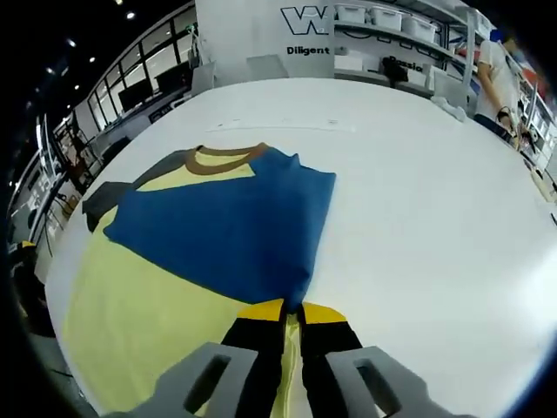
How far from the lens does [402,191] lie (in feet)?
0.588

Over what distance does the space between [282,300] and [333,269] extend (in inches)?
2.07

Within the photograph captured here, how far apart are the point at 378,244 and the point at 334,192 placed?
0.071 metres

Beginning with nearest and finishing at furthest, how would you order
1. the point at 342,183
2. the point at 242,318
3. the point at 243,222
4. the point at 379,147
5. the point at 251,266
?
the point at 242,318 < the point at 251,266 < the point at 243,222 < the point at 342,183 < the point at 379,147

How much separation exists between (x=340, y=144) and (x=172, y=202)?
238 millimetres

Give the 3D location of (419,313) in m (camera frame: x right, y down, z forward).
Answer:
(0.100, 0.073, 0.101)

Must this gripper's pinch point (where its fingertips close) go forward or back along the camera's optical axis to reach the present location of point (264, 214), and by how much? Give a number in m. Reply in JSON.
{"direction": "forward", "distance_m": 0.034}

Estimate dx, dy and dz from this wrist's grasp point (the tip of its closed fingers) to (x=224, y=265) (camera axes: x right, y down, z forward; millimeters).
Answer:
(-63, -18, 11)

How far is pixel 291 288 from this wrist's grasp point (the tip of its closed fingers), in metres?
0.014

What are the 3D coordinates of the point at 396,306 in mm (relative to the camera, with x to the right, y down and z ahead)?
(80, 66, 109)

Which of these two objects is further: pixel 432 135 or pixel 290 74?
pixel 290 74

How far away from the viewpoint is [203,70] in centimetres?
133.9

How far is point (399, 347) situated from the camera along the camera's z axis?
0.088 metres

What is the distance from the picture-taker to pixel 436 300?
0.103m

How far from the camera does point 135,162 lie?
31.3 centimetres

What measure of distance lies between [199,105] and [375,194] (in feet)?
2.200

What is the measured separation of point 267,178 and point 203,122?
1.089ft

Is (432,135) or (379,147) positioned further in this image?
(432,135)

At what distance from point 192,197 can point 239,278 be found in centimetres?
11.7

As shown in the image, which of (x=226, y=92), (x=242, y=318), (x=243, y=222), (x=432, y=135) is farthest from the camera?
(x=226, y=92)

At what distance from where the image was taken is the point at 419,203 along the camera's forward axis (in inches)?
6.55

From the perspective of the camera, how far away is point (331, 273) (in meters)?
0.132

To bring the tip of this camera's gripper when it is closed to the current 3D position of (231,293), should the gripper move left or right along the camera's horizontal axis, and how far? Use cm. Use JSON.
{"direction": "left", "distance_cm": 5.5}

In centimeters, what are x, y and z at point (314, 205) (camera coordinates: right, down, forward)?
(2.3, -1.1, 16.4)

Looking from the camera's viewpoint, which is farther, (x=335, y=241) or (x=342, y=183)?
(x=342, y=183)

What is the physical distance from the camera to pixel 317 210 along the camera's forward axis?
0.161 m

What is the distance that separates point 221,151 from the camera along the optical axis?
0.253 metres
